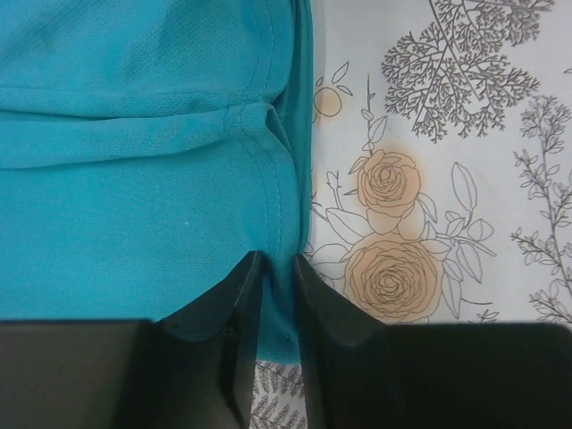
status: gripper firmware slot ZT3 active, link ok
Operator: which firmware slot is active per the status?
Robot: The active firmware slot is ZT3.
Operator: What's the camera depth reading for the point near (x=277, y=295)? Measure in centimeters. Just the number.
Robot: 14.9
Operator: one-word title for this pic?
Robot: Folding
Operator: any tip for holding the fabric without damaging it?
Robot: pinch gently, don't yank
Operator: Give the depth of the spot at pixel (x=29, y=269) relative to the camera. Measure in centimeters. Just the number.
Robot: 16.3
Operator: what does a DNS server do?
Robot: turns domain names into IP addresses
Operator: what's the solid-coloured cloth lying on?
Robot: It's lying on a white surface with a floral print.
